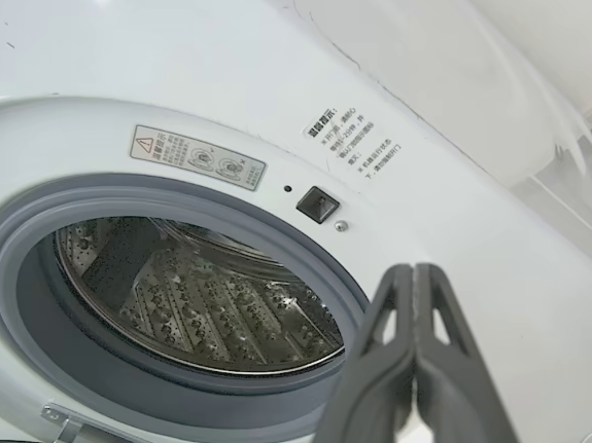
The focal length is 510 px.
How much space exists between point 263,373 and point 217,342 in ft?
0.245

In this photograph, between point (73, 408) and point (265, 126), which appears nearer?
point (265, 126)

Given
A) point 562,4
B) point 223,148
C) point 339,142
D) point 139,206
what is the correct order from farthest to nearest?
point 562,4, point 139,206, point 223,148, point 339,142

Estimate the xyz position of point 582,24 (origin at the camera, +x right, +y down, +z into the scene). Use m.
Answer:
(0.449, -0.319, 0.743)

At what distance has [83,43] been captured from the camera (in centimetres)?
29.3

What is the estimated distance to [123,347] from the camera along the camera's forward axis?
0.602m

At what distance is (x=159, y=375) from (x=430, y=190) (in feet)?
1.430

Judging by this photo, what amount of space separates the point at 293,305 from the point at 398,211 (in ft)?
1.258

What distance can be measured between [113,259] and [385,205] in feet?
1.452

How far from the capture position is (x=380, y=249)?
35.7cm

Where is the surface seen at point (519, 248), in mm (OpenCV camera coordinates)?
(145, 16, 310)

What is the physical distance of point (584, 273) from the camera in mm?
312

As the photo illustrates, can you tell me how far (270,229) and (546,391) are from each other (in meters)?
0.269

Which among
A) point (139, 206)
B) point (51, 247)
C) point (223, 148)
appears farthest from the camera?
point (51, 247)

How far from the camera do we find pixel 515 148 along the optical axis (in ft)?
1.184

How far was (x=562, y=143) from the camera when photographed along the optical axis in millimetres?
505

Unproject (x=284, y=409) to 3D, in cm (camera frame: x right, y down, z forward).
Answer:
(-1.2, 20.2, 54.9)

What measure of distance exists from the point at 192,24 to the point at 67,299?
38.4 centimetres

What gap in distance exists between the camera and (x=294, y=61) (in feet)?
0.886

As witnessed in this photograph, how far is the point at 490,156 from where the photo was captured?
0.307 m

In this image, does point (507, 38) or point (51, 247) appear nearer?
point (51, 247)

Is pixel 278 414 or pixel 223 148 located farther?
pixel 278 414

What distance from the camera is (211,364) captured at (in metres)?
0.640
